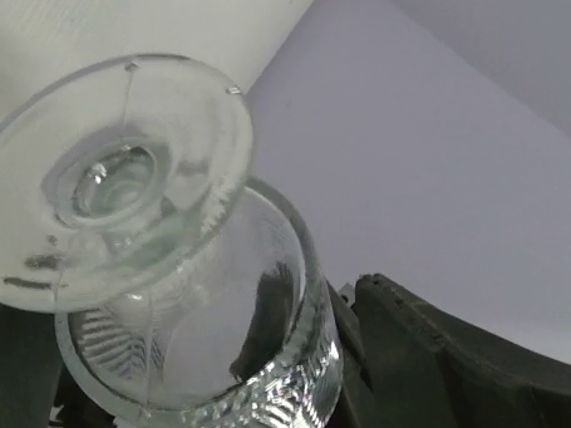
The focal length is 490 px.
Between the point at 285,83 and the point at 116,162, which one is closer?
the point at 116,162

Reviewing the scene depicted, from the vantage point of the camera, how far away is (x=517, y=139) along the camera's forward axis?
95.3cm

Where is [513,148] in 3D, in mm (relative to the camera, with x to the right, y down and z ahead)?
(424, -122, 954)

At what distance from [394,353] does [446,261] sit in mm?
901

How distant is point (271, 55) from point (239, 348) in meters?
0.80

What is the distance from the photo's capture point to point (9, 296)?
8.2cm

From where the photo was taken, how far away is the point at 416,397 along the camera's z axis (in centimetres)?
9.1

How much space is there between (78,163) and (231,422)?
0.233 ft

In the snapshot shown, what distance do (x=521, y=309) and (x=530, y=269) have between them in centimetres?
7.8

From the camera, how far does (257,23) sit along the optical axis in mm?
560

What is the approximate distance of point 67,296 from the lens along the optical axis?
3.27 inches

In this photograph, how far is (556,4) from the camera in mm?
664

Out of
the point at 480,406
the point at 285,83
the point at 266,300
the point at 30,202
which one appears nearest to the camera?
the point at 480,406

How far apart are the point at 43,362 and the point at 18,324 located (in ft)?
0.03

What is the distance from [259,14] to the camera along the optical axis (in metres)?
0.54

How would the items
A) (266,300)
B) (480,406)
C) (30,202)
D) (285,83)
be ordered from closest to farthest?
(480,406) < (30,202) < (266,300) < (285,83)

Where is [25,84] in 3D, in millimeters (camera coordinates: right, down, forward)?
(-107, -53, 193)

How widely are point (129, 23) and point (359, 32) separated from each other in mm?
753

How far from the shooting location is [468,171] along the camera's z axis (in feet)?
3.13

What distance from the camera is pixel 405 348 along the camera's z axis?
3.82 inches

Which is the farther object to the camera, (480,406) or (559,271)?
(559,271)

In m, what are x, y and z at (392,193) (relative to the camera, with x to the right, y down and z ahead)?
(0.199, -0.038, 0.948)
